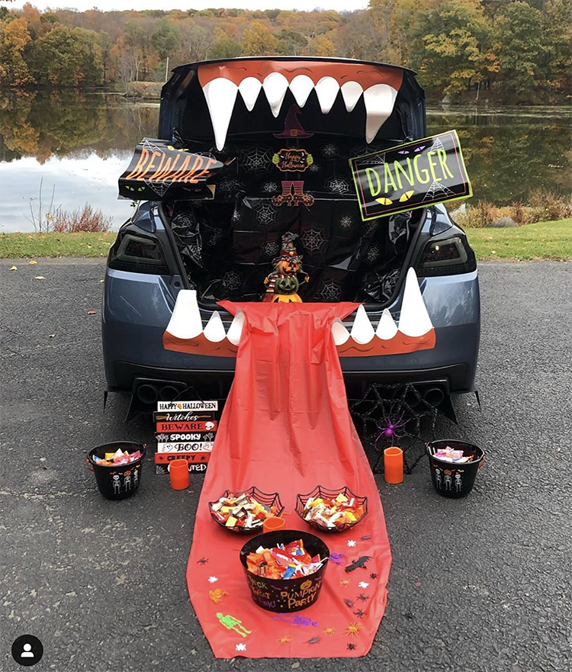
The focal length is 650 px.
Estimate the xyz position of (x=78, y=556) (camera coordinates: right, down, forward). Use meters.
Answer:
(-0.80, 0.85, 2.49)

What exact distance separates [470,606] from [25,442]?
2.40 m

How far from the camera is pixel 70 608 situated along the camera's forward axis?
86.3 inches

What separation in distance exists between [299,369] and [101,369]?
6.23ft

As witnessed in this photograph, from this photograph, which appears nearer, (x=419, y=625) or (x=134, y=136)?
(x=419, y=625)

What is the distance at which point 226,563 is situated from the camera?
243 cm

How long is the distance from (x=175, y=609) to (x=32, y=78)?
2272 inches

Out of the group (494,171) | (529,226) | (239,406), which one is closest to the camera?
(239,406)

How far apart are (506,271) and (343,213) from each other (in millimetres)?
4069

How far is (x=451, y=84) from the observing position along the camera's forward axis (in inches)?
2051

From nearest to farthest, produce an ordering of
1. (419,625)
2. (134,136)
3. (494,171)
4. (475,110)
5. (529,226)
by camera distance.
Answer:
1. (419,625)
2. (529,226)
3. (494,171)
4. (134,136)
5. (475,110)

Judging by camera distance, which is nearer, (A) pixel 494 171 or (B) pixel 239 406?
(B) pixel 239 406

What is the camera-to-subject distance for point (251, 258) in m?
4.32

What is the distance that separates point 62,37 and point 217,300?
182 feet

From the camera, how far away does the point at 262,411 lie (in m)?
3.17

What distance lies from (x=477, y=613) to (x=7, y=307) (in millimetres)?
5094

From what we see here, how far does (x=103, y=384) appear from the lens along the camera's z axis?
13.8 ft

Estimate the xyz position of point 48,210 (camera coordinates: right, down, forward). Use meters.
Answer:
(-5.28, -2.80, 14.38)

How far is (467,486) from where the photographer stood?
2.90 m

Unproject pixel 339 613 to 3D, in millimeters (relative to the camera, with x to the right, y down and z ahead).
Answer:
(176, 923, 2150)

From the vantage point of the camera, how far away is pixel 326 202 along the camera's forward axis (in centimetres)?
423

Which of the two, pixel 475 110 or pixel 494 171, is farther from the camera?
pixel 475 110

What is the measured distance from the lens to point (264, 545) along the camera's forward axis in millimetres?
2361
